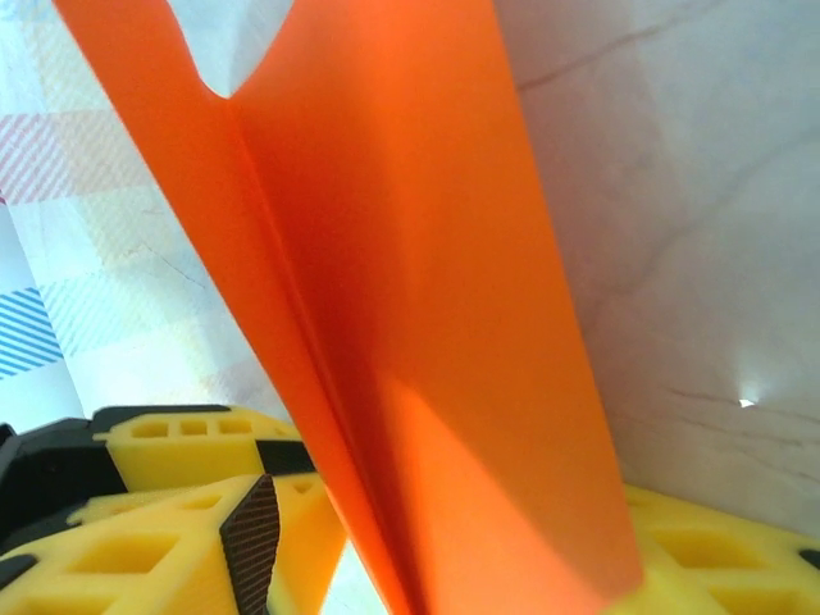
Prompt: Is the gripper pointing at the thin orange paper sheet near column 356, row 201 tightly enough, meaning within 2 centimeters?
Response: no

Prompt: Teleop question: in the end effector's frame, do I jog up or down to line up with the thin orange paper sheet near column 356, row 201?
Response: up

